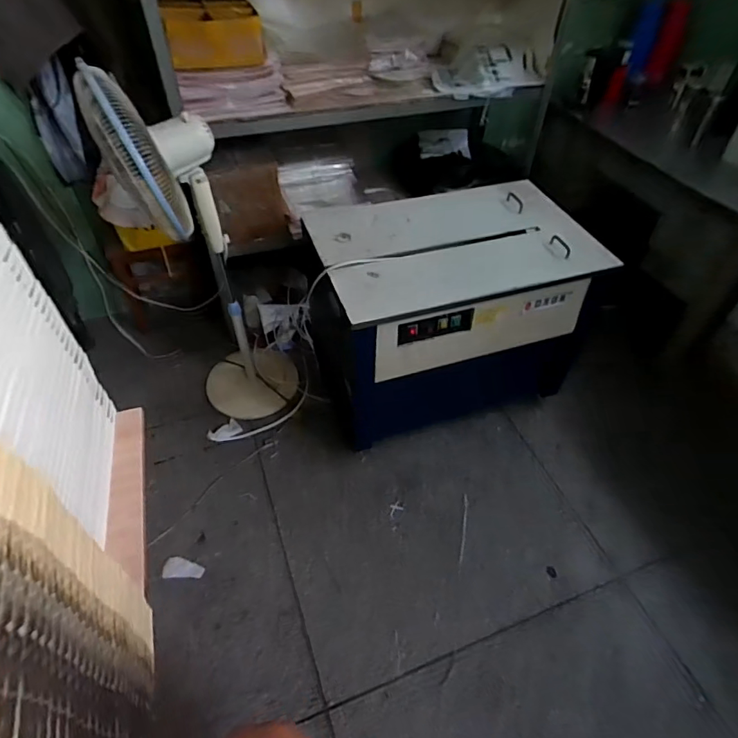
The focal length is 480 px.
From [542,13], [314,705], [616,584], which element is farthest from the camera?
[542,13]

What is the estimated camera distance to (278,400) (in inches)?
75.72

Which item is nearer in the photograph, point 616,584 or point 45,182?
point 616,584

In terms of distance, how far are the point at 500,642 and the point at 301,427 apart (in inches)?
37.92

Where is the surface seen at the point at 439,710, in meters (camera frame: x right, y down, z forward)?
(0.188, 0.910, 1.282)

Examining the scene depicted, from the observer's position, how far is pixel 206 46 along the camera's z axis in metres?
1.37

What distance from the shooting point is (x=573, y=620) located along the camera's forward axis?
1.36m

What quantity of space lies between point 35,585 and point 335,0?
1995mm

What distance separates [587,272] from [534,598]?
97.6 centimetres

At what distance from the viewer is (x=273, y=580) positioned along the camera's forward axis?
1475 mm

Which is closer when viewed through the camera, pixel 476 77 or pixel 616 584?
pixel 616 584

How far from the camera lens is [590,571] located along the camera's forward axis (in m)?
1.51

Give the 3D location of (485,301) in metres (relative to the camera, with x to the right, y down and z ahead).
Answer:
(0.338, -0.197, 1.398)

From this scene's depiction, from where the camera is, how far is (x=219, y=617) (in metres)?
1.39

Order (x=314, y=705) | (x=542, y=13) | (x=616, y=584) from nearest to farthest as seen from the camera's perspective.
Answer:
1. (x=314, y=705)
2. (x=616, y=584)
3. (x=542, y=13)

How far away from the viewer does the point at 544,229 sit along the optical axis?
5.051 feet

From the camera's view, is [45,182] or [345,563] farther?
[45,182]

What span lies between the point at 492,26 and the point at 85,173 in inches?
61.53

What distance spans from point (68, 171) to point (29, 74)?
0.31 metres

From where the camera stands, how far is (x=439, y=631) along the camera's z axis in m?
1.40

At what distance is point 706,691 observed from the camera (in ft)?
4.21

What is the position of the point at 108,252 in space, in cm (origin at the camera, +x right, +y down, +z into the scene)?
(-105.3, -47.2, 194.5)

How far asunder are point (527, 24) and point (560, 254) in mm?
884
